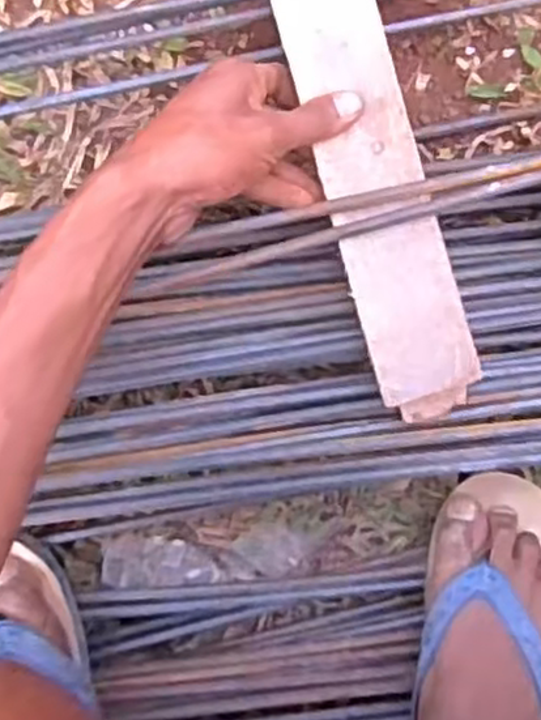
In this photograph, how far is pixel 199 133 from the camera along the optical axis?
0.414m

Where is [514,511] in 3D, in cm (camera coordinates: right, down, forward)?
(16.0, 9.6, 58.6)

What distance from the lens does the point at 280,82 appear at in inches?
18.84

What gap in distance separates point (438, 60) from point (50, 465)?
1.121 feet

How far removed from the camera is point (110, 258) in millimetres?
401

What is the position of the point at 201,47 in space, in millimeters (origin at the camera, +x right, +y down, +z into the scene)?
(-44, -198, 538)

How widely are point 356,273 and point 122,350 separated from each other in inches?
5.64

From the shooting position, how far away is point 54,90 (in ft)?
1.788

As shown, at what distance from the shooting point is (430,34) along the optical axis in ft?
1.746

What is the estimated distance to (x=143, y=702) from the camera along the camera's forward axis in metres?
0.608

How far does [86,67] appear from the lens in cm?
54.8

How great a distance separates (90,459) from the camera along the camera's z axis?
0.543 m

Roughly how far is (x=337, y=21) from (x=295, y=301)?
16.4 cm

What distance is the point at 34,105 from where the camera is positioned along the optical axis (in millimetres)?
543

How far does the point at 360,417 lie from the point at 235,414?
7.3 cm

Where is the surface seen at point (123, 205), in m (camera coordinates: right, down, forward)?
(-0.066, -0.071, 0.399)

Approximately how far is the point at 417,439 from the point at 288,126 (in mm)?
192

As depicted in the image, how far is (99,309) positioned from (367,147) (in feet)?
0.544
